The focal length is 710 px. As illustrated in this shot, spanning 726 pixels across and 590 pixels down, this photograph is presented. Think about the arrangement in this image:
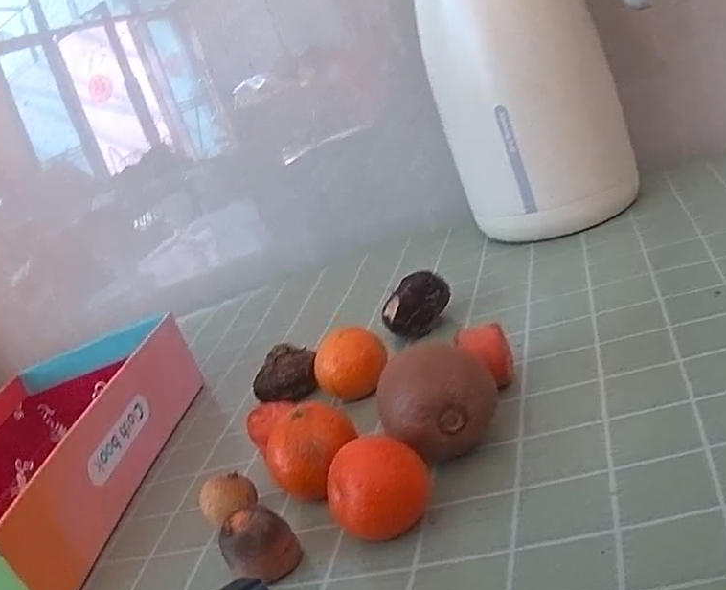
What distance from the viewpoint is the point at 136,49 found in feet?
2.058

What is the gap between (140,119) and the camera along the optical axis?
653 mm

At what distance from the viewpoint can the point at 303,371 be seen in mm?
391

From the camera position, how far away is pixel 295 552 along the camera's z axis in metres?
0.260

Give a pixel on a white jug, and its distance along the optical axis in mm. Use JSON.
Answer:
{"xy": [518, 54], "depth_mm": 430}

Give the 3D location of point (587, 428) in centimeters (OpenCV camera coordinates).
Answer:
(8.7, 5.1, 26.4)

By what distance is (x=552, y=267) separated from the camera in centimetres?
42.6

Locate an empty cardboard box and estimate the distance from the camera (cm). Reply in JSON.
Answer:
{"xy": [74, 492], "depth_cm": 33.0}

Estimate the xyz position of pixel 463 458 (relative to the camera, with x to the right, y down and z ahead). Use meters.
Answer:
(0.040, 0.066, 0.280)

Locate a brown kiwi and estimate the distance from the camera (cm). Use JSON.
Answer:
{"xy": [437, 401], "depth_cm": 26.5}

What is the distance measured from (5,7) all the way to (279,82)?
1.097 ft

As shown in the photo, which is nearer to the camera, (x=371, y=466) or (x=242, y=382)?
(x=371, y=466)

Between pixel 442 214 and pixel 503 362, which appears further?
pixel 442 214

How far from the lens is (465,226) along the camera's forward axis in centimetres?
57.2

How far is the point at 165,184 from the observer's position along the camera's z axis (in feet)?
2.209

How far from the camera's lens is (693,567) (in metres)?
0.176

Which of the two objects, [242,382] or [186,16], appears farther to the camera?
[186,16]

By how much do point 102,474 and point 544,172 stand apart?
0.321 metres

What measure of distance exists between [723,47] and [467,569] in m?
0.468

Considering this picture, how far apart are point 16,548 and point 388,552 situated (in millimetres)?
172
